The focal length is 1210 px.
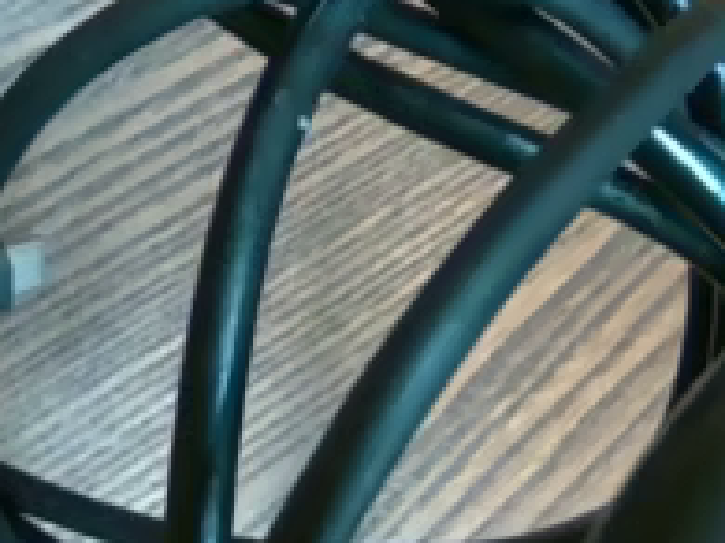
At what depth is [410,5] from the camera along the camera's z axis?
4.22 inches

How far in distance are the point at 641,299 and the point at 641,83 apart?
184mm

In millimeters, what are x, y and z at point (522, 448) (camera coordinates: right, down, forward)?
(32, 37, 258)

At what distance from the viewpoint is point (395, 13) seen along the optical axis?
105mm

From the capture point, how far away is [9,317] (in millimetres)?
208

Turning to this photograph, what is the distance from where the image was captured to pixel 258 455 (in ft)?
0.758

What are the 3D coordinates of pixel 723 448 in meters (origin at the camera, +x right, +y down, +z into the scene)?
(0.021, 0.011, 0.077)

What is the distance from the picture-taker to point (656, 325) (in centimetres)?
27.3

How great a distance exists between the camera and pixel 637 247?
0.269m

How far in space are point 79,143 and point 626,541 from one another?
16.1 centimetres

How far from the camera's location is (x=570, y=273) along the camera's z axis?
0.262 m

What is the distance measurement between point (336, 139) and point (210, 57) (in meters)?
0.030

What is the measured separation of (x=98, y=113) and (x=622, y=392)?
129 mm

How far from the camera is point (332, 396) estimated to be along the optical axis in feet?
0.780

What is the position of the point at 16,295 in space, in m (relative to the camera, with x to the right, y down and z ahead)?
(-0.062, 0.004, 0.209)

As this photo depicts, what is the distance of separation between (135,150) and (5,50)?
29mm

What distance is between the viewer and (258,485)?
0.231m
